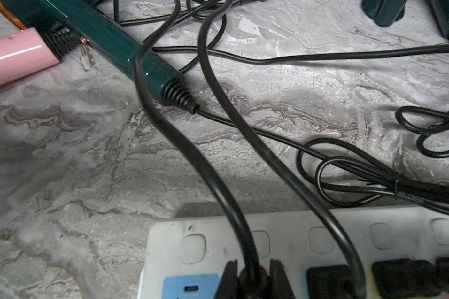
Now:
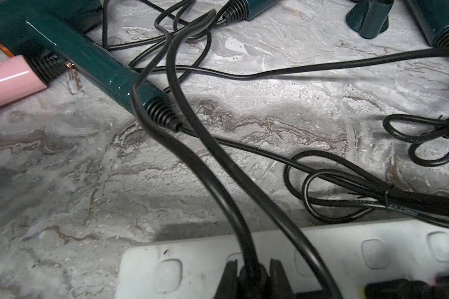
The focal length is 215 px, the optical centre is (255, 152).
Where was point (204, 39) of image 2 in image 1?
[219, 19]
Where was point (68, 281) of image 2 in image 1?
[95, 251]
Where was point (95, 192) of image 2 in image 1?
[115, 169]
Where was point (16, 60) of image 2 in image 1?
[29, 32]
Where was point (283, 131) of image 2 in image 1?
[297, 118]
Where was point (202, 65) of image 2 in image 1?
[216, 46]
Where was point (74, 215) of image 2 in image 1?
[97, 190]
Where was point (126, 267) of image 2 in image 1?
[153, 240]
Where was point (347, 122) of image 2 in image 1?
[359, 111]
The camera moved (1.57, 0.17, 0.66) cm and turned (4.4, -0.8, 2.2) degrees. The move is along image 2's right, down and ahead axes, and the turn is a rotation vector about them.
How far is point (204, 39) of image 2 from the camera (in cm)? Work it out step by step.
Same point in image 1: (219, 19)
Lens distortion: small, but non-square pixels can throw off triangulation
Depth ~ 27.1 cm
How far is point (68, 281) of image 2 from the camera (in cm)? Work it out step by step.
Same point in image 1: (95, 251)
Lens distortion: small, but non-square pixels can throw off triangulation
Depth ~ 14.9 cm
